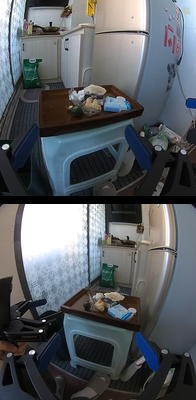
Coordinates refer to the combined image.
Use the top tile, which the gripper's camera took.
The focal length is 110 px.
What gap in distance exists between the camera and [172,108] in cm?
59.6

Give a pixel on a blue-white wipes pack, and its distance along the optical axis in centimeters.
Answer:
(117, 104), 27.9 centimeters

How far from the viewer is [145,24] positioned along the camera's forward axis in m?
0.280

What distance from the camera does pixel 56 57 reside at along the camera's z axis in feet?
4.467

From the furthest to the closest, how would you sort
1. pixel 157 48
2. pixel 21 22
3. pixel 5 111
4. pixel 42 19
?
1. pixel 42 19
2. pixel 21 22
3. pixel 5 111
4. pixel 157 48

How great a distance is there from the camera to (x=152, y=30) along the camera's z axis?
30.4 cm

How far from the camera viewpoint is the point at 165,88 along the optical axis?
0.514 metres

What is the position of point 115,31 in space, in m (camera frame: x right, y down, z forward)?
(0.087, -0.290, 0.406)

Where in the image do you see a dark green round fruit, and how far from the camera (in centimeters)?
[76, 112], 23.8 centimeters

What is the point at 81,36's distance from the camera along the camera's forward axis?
612 millimetres

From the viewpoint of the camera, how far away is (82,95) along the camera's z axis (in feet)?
0.902

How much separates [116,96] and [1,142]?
479 mm

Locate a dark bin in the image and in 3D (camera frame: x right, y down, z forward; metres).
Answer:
(26,171), at (-0.350, 0.393, 0.368)

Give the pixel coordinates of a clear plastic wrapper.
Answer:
[74, 99]

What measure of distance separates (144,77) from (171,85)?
1.038ft

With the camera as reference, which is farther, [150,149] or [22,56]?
[22,56]

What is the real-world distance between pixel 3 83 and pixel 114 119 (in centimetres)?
87.9

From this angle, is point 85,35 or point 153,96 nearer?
point 153,96

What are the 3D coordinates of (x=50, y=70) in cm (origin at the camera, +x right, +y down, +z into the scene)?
(-68.7, -40.6, 141.2)

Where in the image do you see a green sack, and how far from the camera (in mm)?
[32,74], 1211 mm

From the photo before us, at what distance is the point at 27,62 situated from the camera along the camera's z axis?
1.171 m

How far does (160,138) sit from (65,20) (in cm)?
209.4

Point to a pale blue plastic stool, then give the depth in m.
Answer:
(82, 146), 0.221 m
